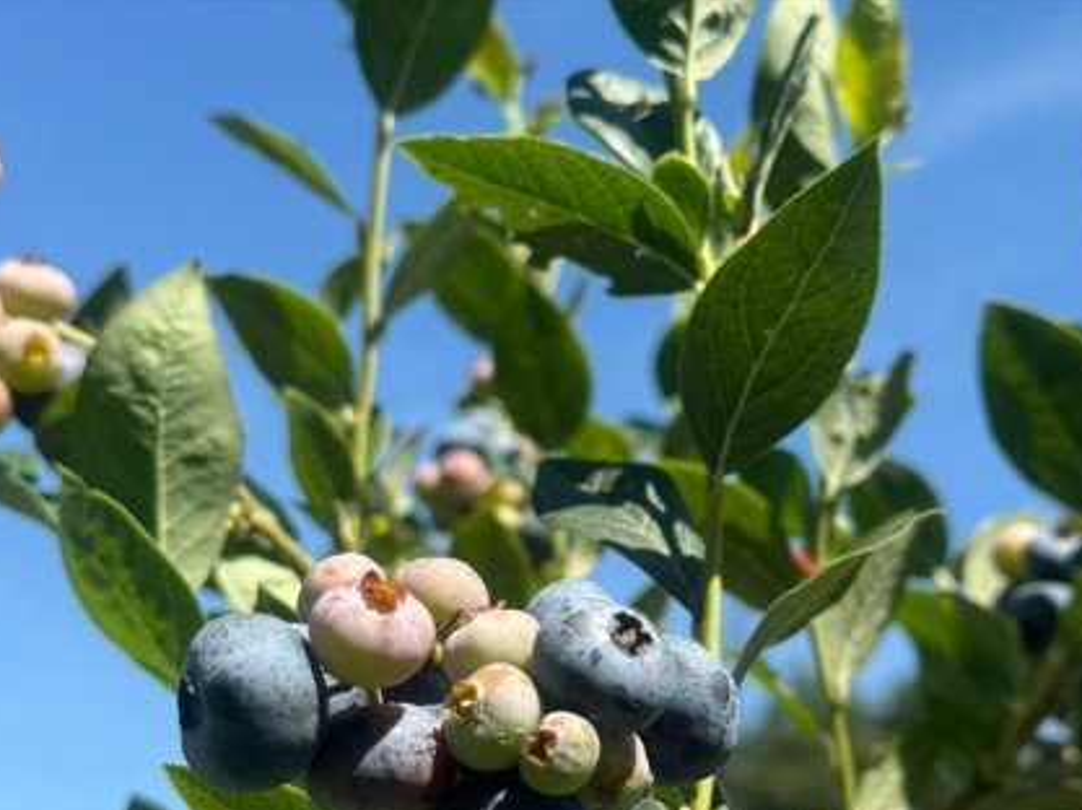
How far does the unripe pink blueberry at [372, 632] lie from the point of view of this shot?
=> 0.241 metres
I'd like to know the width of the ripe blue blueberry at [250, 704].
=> 0.013 metres
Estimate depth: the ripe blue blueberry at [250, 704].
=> 0.237 metres
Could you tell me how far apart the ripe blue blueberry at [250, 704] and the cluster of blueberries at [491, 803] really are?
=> 0.023 metres
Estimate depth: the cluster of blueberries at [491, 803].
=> 0.238 metres
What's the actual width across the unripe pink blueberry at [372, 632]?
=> 0.012 metres
